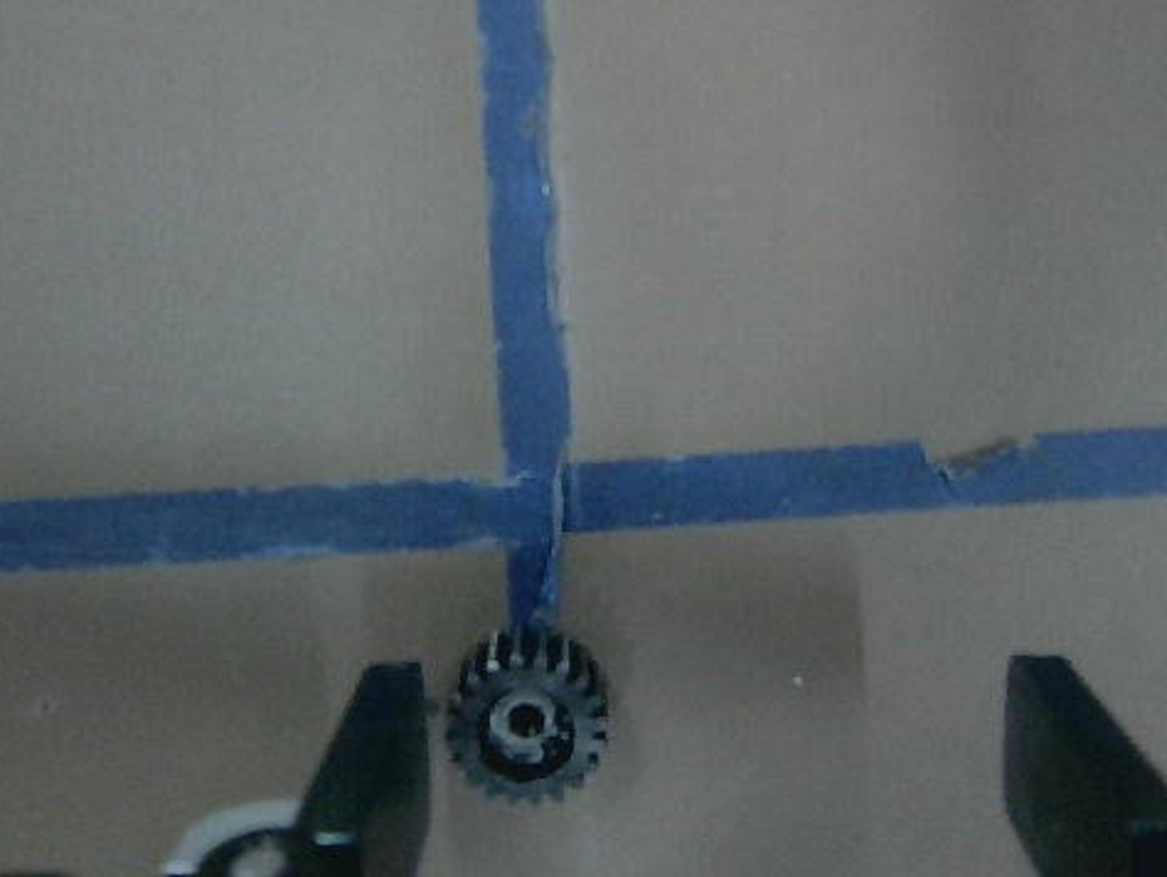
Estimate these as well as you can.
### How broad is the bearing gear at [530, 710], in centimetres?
2.1 cm

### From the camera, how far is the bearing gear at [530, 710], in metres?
0.157 m

